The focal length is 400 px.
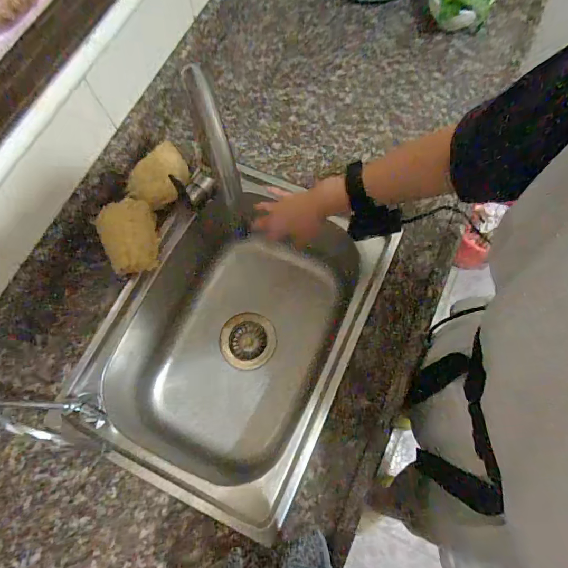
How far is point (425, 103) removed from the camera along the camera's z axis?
2.285 ft

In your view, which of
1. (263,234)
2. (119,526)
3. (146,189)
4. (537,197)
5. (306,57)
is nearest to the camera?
(537,197)

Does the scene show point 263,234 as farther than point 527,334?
Yes

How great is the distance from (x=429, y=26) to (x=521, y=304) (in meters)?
0.648

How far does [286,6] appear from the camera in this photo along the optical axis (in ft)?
2.603

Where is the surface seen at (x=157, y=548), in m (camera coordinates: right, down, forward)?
(-0.157, 0.327, 0.497)

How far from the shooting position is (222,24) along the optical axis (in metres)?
0.739

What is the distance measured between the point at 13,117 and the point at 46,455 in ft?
1.428

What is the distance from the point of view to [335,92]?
2.352 ft

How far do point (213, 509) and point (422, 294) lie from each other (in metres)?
0.405

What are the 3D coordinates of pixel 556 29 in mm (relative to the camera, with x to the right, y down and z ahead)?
(488, -457, 721)

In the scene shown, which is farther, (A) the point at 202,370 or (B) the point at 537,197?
(A) the point at 202,370

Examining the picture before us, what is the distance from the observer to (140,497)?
0.517 m

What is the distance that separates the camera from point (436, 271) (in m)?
0.587

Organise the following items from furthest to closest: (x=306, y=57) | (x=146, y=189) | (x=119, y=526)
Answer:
(x=306, y=57) > (x=146, y=189) > (x=119, y=526)

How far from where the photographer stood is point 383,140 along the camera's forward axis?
677 mm

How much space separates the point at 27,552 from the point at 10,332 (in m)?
0.280

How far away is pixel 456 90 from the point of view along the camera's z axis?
2.302 feet

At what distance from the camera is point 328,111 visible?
0.700m

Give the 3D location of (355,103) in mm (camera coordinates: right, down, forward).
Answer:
(125, -318, 707)

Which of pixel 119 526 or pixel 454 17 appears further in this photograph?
pixel 454 17

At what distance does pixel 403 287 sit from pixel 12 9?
2.227 feet

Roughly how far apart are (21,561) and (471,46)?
1.052 metres
